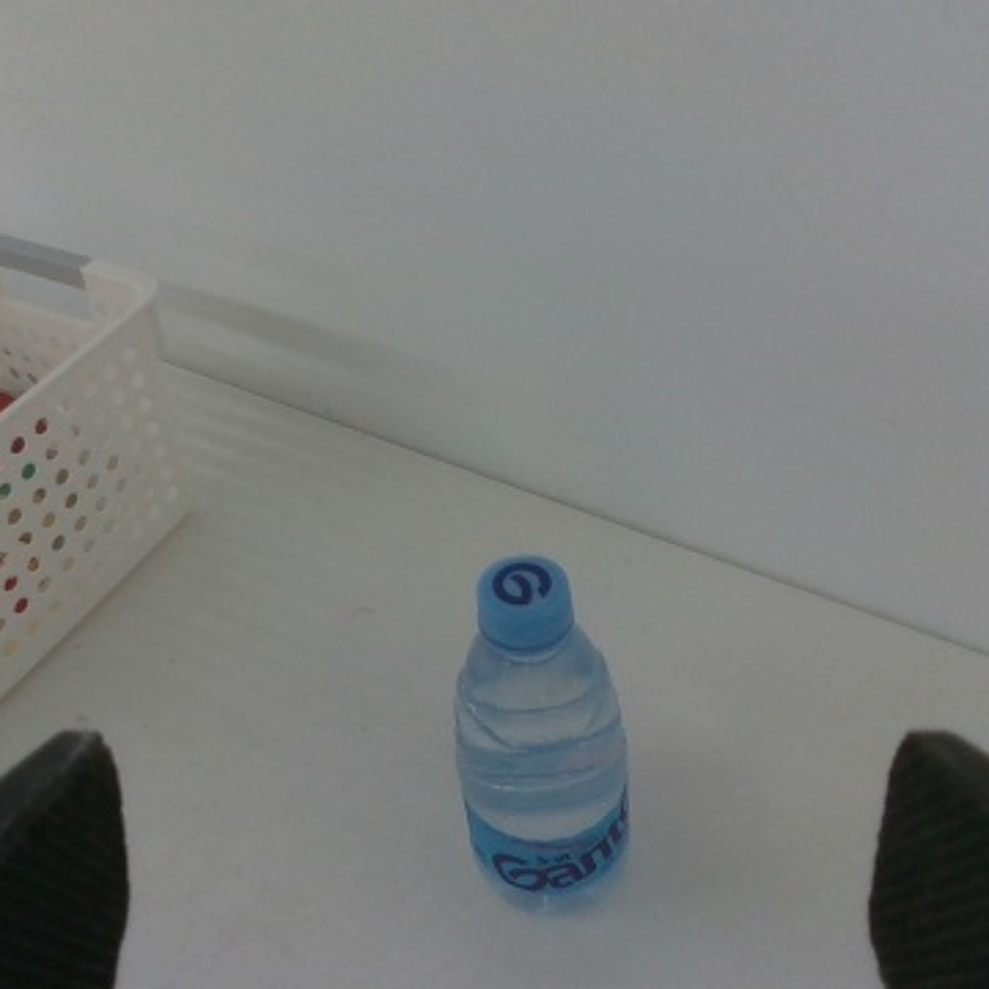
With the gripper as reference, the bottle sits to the right.
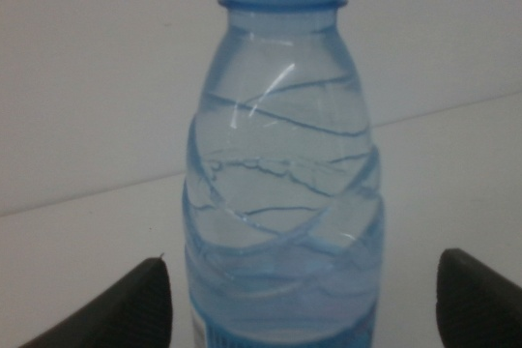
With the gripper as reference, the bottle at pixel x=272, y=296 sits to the left.
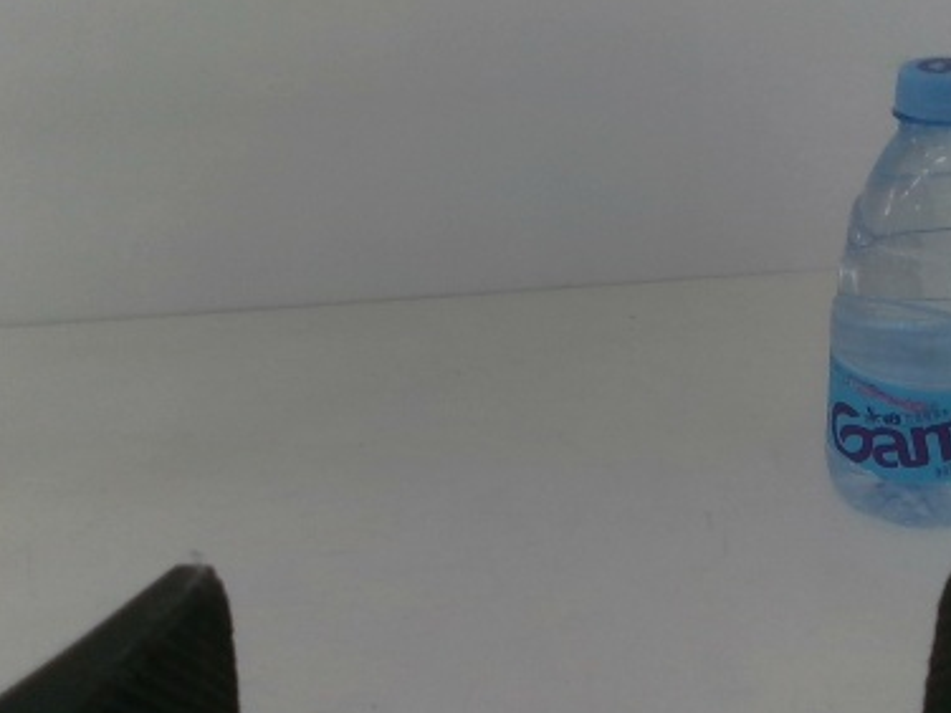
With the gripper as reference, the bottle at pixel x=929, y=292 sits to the right.
